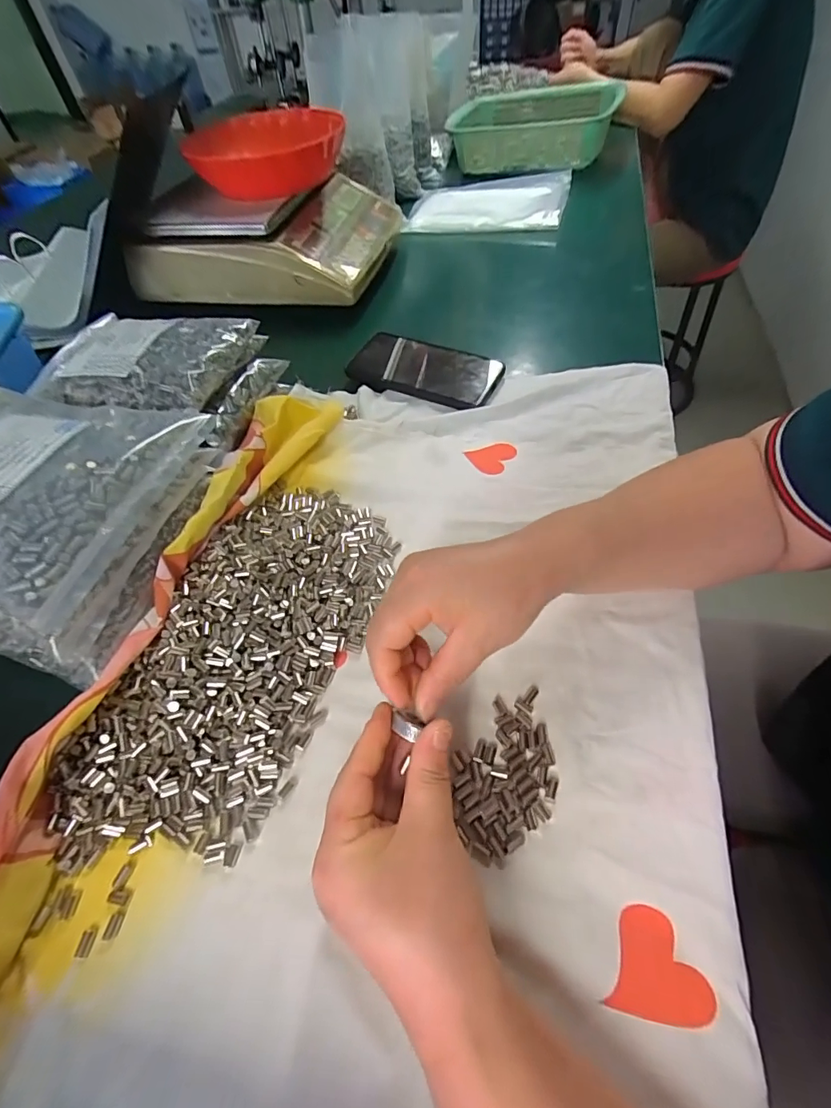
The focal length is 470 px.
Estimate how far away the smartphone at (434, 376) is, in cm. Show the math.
Opposite edges: (353, 356), (496, 387)
Physical span across the line of sight ≈ 15.8 cm
Span in the image = √((496 - 353)² + (387 - 356)²) = 146 px
Distance from the camera = focal length · physical span / span in the image = 470 · 15.8 / 146 = 50.9 cm
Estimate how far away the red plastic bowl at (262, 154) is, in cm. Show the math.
Opposite edges: (181, 153), (345, 131)
Physical span across the line of sight ≈ 21.6 cm
Span in the image = √((345 - 181)² + (153 - 131)²) = 165 px
Distance from the camera = focal length · physical span / span in the image = 470 · 21.6 / 165 = 61.5 cm
